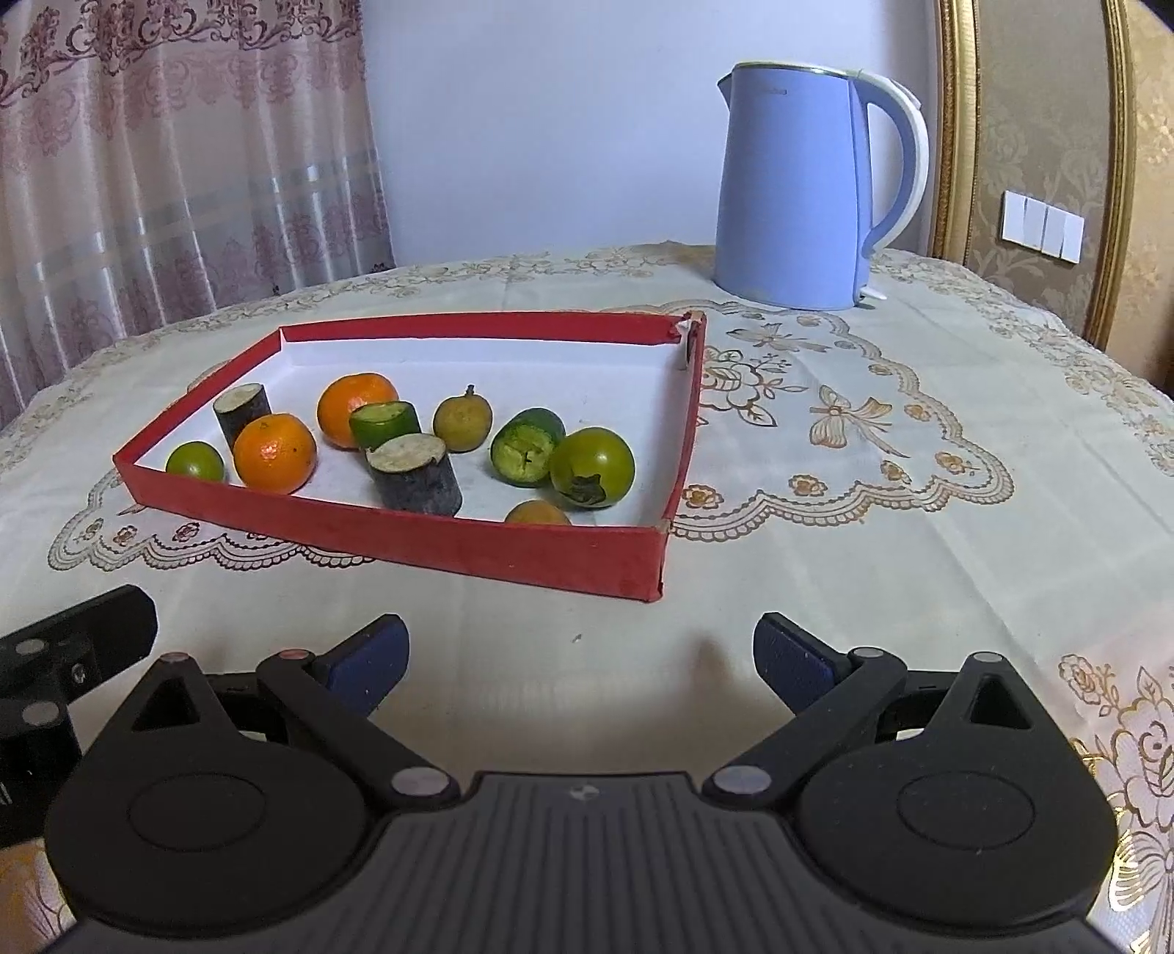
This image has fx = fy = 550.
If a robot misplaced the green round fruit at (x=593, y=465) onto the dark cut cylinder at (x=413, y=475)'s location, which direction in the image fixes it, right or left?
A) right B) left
A
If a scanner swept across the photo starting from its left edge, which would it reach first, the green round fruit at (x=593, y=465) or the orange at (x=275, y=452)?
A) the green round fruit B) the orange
B
